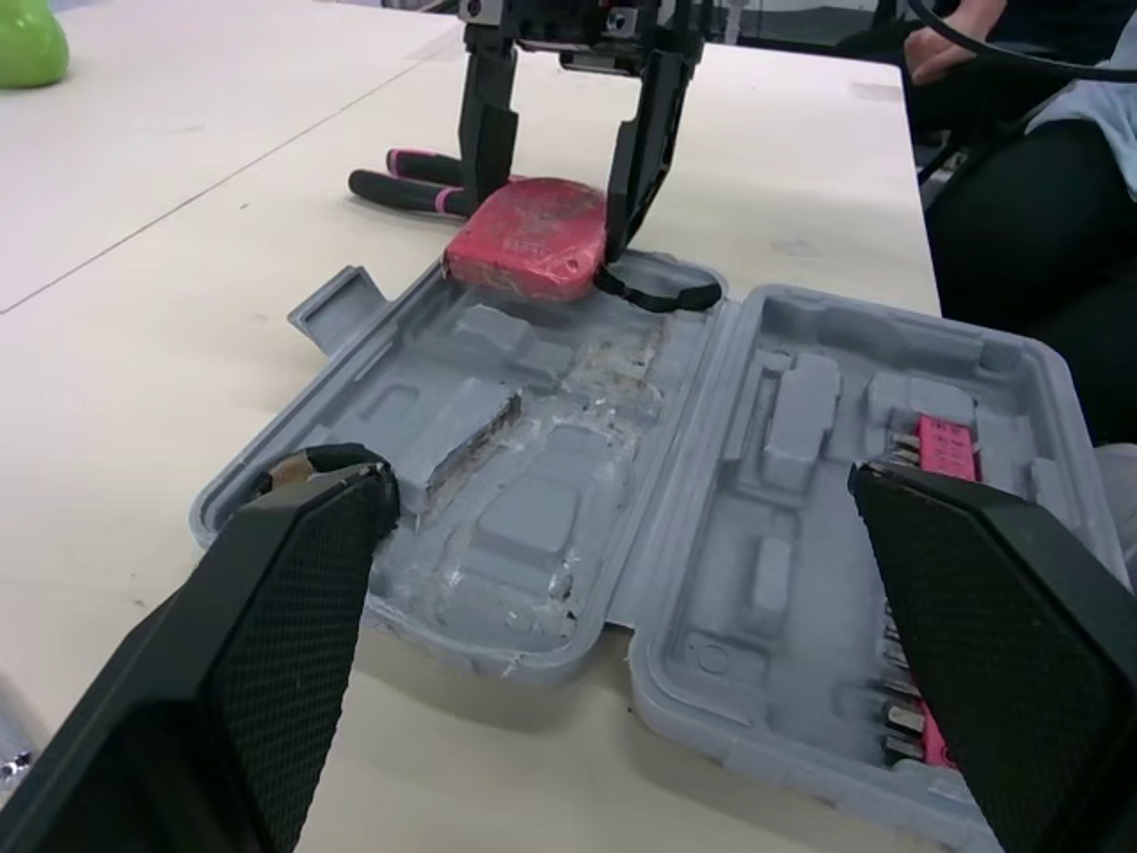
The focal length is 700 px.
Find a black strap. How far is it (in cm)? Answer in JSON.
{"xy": [700, 297], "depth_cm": 28.4}
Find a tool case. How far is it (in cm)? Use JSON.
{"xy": [652, 489], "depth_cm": 21.7}
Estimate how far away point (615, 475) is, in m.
0.227
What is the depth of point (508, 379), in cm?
25.9
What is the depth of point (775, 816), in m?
0.159
